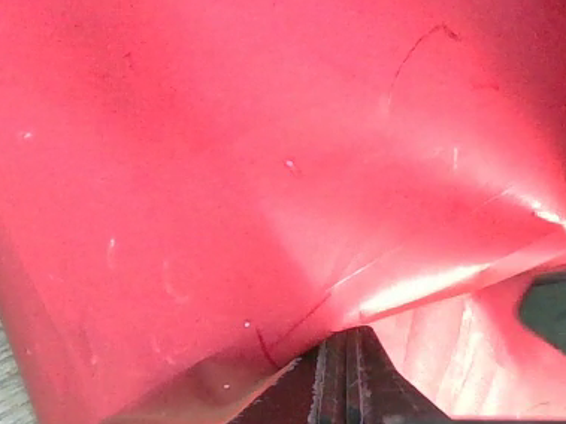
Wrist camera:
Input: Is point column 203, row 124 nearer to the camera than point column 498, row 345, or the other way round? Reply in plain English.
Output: Of the two, point column 498, row 345 and point column 203, row 124, the one nearest the camera is point column 203, row 124.
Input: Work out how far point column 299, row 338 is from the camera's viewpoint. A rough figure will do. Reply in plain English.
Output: Point column 299, row 338 sits 14 centimeters from the camera.
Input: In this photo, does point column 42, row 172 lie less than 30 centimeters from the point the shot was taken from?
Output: yes
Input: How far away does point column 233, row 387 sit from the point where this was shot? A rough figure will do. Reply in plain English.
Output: Point column 233, row 387 appears at a camera distance of 14 centimeters.
